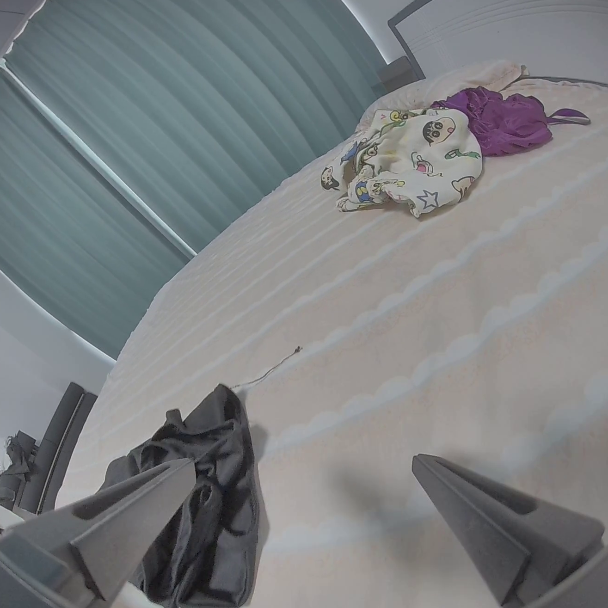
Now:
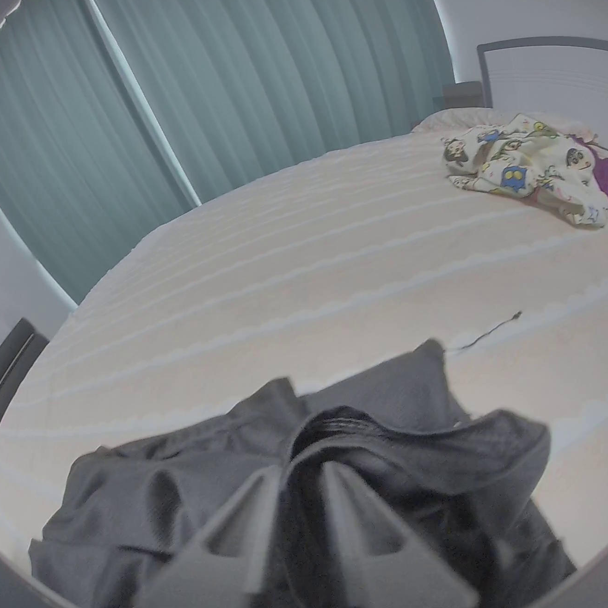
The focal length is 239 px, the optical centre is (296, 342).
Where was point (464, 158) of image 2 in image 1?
[336, 183]
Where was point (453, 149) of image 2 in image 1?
[325, 179]
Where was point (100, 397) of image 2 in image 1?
[125, 433]
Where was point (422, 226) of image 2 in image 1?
[288, 274]
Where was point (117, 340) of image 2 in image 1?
[134, 394]
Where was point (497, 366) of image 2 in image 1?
[270, 390]
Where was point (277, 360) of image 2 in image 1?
[191, 398]
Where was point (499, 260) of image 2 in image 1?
[317, 296]
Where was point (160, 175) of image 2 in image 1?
[155, 238]
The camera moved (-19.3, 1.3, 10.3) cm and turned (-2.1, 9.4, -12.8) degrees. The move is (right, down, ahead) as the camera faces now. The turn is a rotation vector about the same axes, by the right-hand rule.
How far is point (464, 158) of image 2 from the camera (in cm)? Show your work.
In image 1: (336, 183)
Lens distortion: too large to triangulate
Depth ≈ 27.0 cm
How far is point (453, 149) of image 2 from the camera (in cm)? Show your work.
In image 1: (325, 179)
Lens distortion: too large to triangulate
Depth ≈ 27.4 cm
